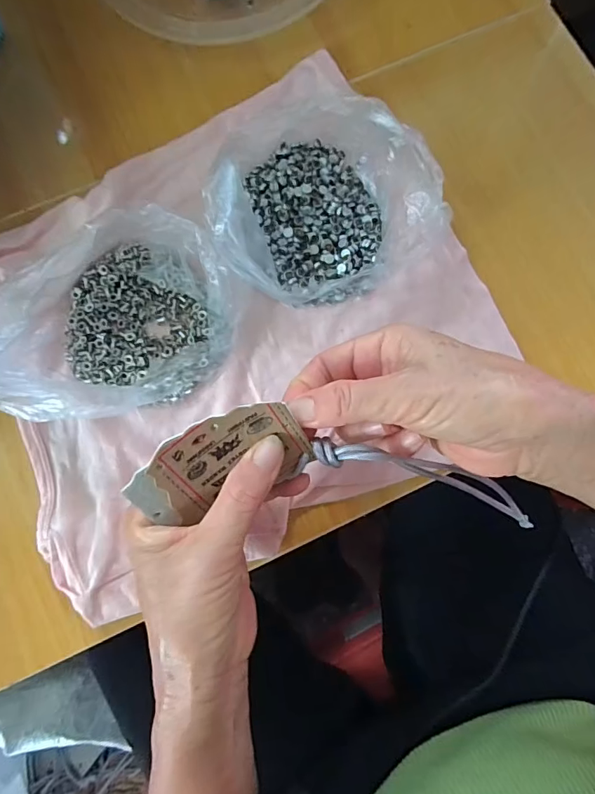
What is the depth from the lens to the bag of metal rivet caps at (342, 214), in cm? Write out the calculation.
Edge pixels: (207, 206), (448, 208)
Physical size across the view ≈ 15.5 cm
Size in the image = √((448 − 207)² + (208 − 206)²) = 241 px
Focal length ≈ 440 px
Depth = focal length × physical size ÷ size in the image = 440 × 15.5 ÷ 241 = 28.3 cm
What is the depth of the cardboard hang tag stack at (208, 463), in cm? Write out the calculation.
Edge pixels: (133, 505), (300, 426)
Physical size across the view ≈ 9.0 cm
Size in the image = √((300 − 133)² + (505 − 426)²) = 185 px
Depth = focal length × physical size ÷ size in the image = 440 × 9.0 ÷ 185 = 21.4 cm
